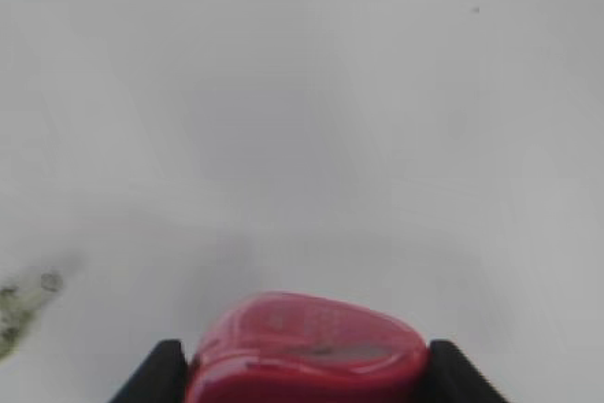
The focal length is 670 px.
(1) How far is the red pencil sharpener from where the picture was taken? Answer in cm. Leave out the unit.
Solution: 10.2
